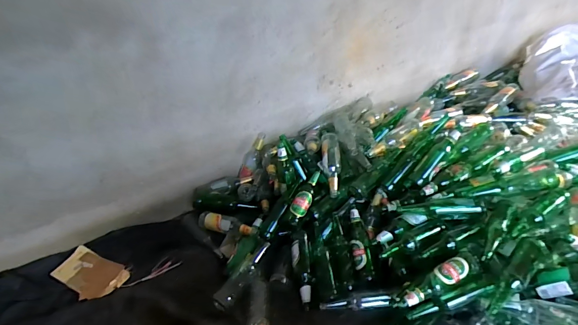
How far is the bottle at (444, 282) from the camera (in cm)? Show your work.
Endpoints: (402, 304), (474, 257)
Actual span ≈ 23.5 cm
Span in the image = √((474 - 402)² + (304 - 257)²) = 86 px
Focal length ≈ 330 px
Distance = focal length · actual span / span in the image = 330 · 23.5 / 86 = 90.2 cm
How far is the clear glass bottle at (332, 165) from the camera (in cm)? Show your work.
Endpoints: (331, 132), (331, 196)
Actual span ≈ 23.8 cm
Span in the image = 196 - 132 = 64 px
Distance = focal length · actual span / span in the image = 330 · 23.8 / 64 = 122.7 cm
